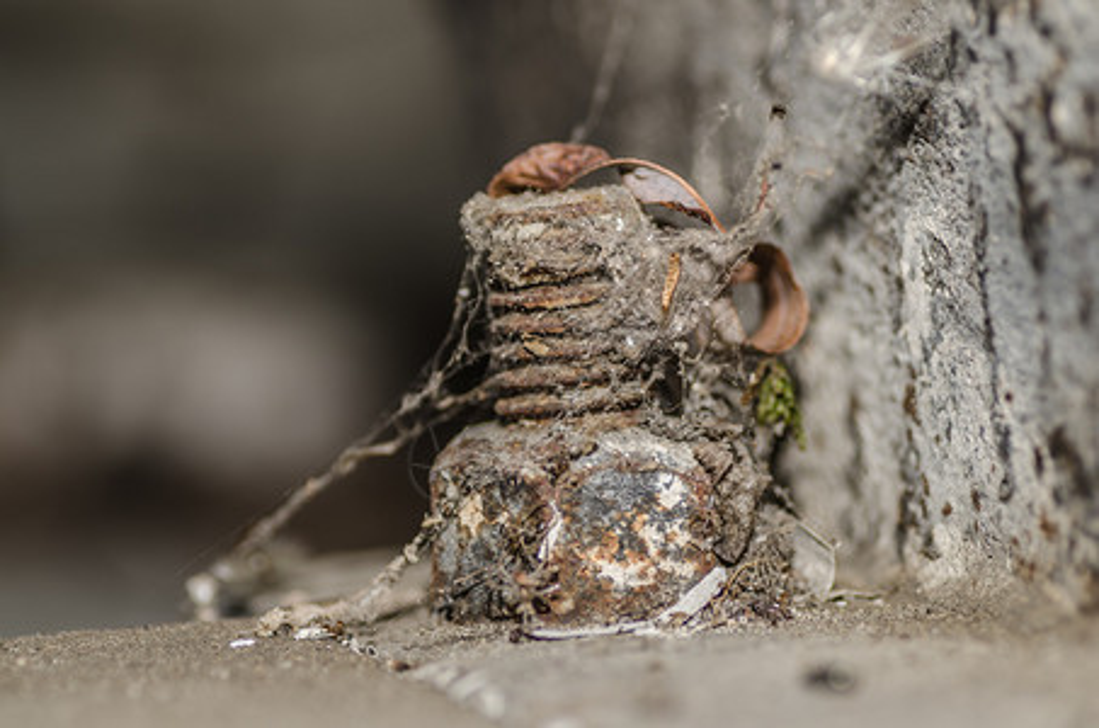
Q1. Actual length of the rusty bolt, please. Answer in a sentence.
A1. In real life, the rusty bolt is about 4.0 centimeters long.

Q2. how wide the rusty bolt is? Answer in a sentence.
A2. To fit around the rusty bolt, the fingers should spread 2.7 centimeters.

Q3. What's the z-distance of the green moss speck from the camera? Answer in a sentence.
A3. From the look of it, the green moss speck is 16.9 centimeters from the camera.

Q4. Depth to the rusty bolt, please. Answer in a sentence.
A4. Seen from the camera, the rusty bolt lies at a depth of 15.1 centimeters.

